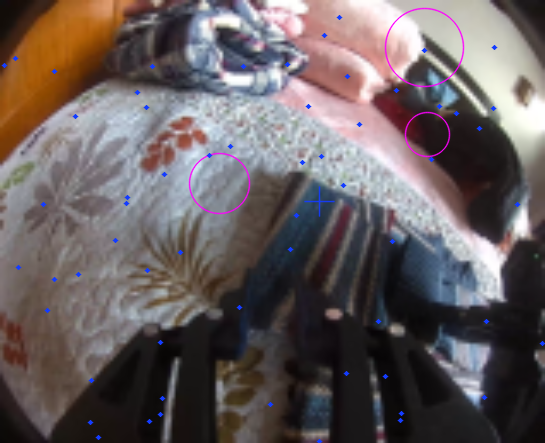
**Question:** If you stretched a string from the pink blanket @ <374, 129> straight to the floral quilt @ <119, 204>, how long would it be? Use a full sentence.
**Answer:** The segment joining the pink blanket @ <374, 129> and the floral quilt @ <119, 204> has a length of 0.559m.

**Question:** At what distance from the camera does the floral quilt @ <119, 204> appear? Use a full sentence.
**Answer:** The floral quilt @ <119, 204> appears at a camera distance of 0.165m.

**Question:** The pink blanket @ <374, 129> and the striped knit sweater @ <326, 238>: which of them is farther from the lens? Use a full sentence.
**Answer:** Of the pink blanket @ <374, 129> and the striped knit sweater @ <326, 238>, the one with the larger depth is the pink blanket.

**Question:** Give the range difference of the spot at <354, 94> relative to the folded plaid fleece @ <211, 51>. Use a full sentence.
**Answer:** The spot at <354, 94> sits deeper in the scene than the folded plaid fleece @ <211, 51>, by 0.245m.

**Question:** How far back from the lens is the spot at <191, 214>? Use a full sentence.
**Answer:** The camera's distance to the spot at <191, 214> comes out to 0.185m.

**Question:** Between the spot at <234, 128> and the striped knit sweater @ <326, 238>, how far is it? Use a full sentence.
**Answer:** From the striped knit sweater @ <326, 238> to the spot at <234, 128> it is 0.197m.

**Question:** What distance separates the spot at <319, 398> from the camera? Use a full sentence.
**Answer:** The spot at <319, 398> is at a depth of 0.118m.

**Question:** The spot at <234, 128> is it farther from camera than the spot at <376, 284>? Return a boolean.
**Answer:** True

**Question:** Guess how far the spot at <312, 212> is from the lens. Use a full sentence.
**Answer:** From the viewpoint of this photo, the spot at <312, 212> is 0.199m away.

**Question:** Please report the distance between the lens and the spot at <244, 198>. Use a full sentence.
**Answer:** In this image, the depth of the spot at <244, 198> is roughly 0.215m.

